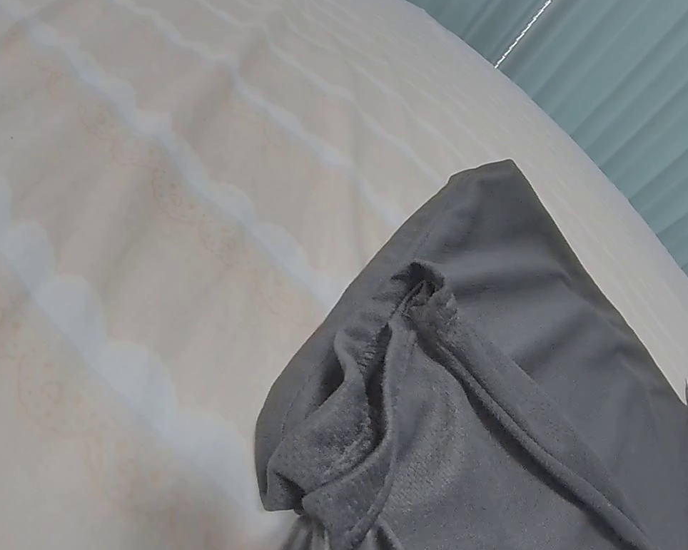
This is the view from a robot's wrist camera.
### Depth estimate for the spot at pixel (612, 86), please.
about 121.1 cm

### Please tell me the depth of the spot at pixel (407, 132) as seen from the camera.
about 28.6 cm

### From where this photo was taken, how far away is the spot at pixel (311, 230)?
about 16.3 cm

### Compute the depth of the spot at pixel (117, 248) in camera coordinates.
about 11.1 cm

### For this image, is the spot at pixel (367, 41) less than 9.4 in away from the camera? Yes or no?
no

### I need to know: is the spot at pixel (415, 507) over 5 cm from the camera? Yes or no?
yes

